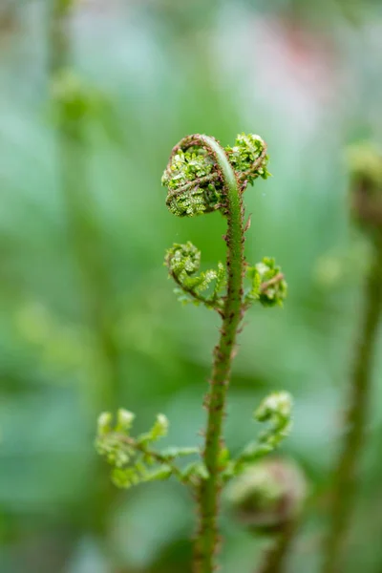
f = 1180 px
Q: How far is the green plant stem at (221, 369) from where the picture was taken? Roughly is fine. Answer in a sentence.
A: The depth at the green plant stem at (221, 369) is 39cm.
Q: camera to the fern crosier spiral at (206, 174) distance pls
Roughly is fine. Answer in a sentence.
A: The depth at the fern crosier spiral at (206, 174) is 36cm.
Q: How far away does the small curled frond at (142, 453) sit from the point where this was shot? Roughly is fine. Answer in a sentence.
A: The camera sees the small curled frond at (142, 453) at a depth of 43cm.
